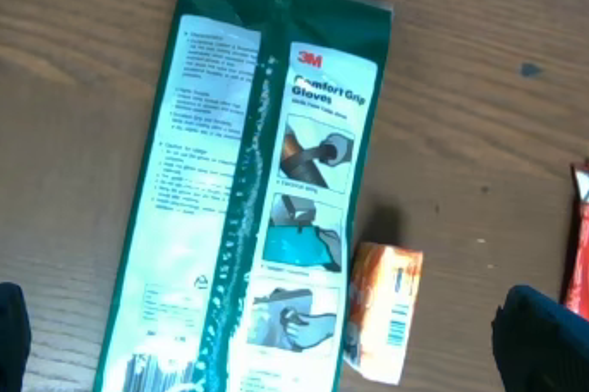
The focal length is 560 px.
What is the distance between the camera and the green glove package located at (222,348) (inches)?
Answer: 12.2in.
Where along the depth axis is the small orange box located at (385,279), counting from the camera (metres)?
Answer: 0.321m.
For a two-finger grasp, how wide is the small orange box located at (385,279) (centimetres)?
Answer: 3.6cm.
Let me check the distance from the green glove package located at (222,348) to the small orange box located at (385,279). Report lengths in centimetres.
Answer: 10.0cm.
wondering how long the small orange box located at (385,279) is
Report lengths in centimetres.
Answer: 7.5cm.
